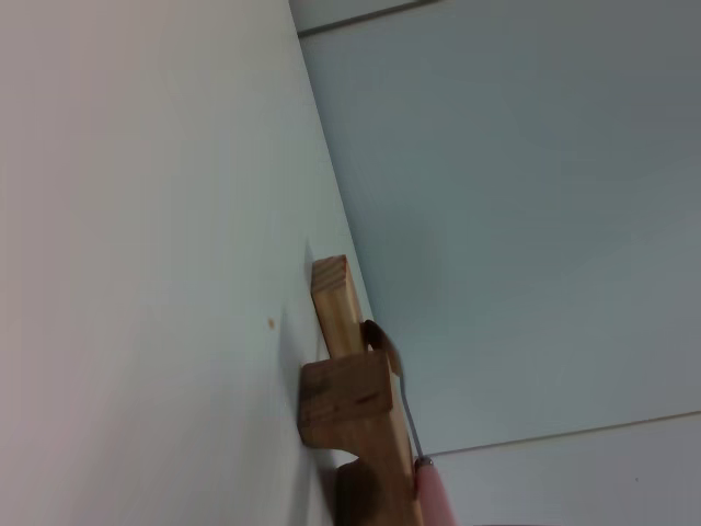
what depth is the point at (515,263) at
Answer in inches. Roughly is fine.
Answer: 21in
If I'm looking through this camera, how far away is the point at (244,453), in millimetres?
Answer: 151mm
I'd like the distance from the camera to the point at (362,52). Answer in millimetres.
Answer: 459mm
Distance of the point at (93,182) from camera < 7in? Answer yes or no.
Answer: yes
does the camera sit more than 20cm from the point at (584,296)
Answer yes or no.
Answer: yes
